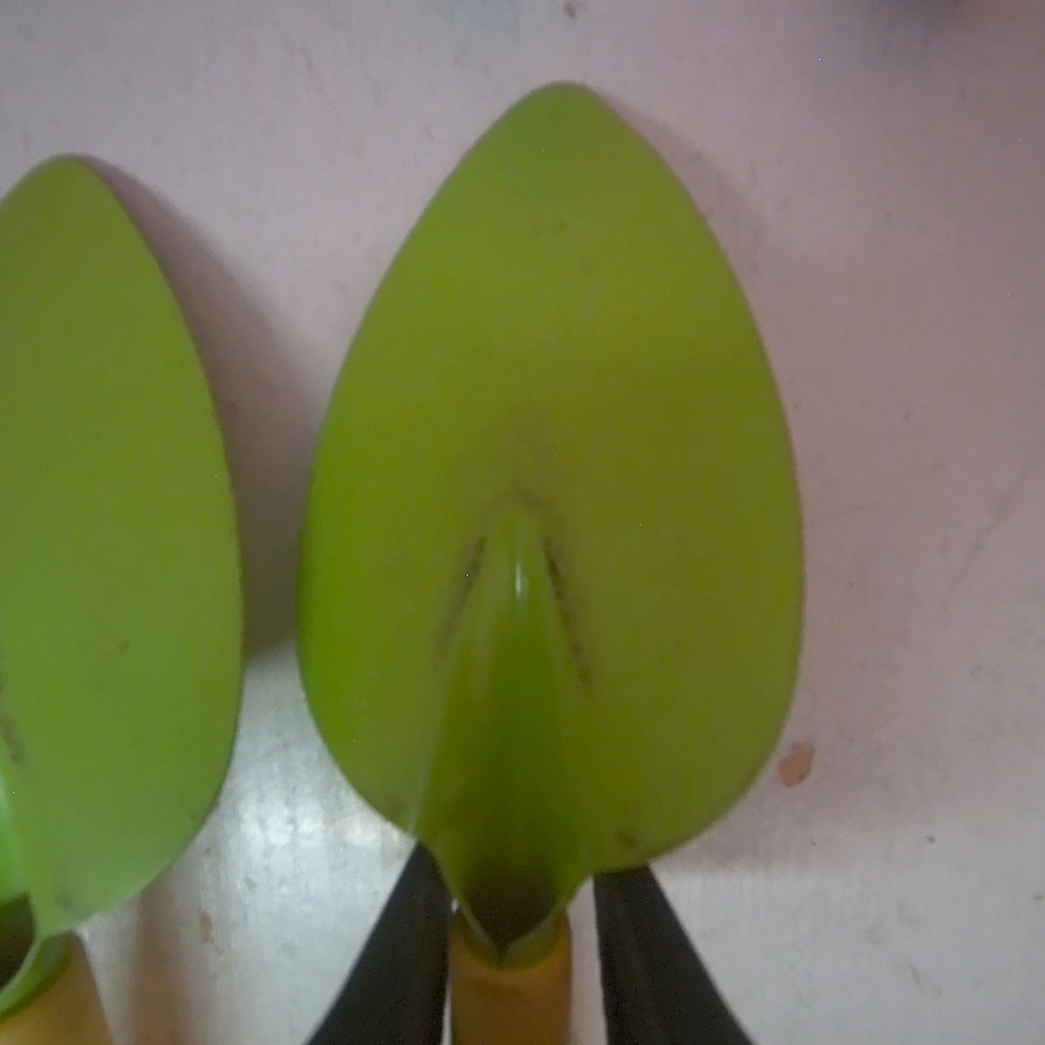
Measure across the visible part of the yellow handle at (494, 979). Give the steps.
Actual size ~ 1.6 cm
Edges: (450, 979), (570, 979)
Size in the image = 570 - 450 = 120 px
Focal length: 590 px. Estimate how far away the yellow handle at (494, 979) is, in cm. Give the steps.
Depth = focal length * actual size / size in the image = 590 * 1.6 / 120 = 7.9 cm
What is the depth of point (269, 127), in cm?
8.8
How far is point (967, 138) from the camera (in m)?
0.089
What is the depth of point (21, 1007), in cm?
8.0
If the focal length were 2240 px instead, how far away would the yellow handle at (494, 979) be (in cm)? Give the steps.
Depth = focal length * actual size / size in the image = 2240 * 1.6 / 120 = 29.9 cm
